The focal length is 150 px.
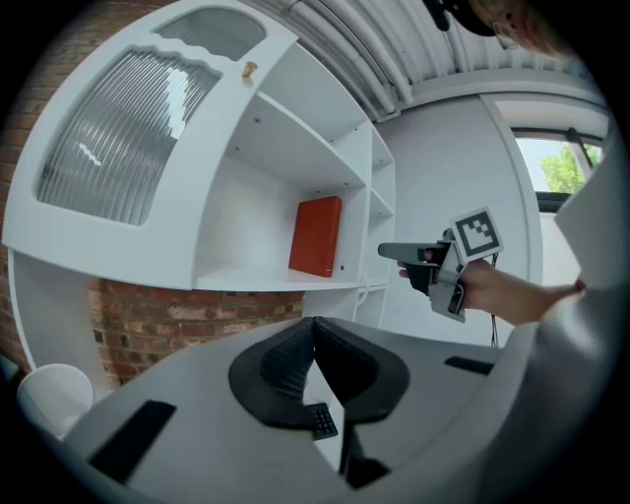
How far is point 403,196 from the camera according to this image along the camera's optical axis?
0.909 m

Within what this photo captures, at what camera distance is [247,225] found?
0.423 metres

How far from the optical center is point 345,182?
0.445 metres

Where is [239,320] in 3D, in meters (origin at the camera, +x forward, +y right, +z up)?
(0.466, -0.264, -0.251)

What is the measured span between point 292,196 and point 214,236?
304mm

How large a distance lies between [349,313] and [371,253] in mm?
348

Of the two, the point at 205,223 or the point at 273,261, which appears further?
the point at 273,261

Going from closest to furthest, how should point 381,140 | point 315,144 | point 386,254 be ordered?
point 386,254 < point 315,144 < point 381,140

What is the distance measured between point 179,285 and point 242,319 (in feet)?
1.384

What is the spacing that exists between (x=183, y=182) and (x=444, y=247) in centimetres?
33.8

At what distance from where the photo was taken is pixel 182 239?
5.04 inches

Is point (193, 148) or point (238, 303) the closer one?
point (193, 148)

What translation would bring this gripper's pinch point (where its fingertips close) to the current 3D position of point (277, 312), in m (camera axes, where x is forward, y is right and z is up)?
(0.465, -0.161, -0.206)

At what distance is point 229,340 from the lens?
0.235 feet

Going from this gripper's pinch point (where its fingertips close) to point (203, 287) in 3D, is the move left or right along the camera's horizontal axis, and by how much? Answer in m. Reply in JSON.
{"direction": "left", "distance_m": 0.144}

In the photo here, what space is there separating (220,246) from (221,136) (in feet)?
0.987

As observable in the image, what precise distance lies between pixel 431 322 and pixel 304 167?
1001 millimetres

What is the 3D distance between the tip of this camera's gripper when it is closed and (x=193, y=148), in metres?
0.226

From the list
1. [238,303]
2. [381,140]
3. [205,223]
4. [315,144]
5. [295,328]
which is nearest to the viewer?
[295,328]

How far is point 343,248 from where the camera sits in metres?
0.466

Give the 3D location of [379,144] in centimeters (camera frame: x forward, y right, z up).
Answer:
(56.3, 29.7, 48.3)

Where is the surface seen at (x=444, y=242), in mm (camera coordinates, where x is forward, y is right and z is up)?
(171, 185, 10)

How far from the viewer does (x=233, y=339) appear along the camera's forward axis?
73mm

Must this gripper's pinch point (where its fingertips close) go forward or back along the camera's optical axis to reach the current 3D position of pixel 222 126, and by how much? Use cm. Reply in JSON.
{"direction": "forward", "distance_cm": 3.0}

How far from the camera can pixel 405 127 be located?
2.997 feet

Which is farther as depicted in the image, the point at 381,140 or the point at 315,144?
the point at 381,140

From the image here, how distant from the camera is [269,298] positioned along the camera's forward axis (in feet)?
1.796
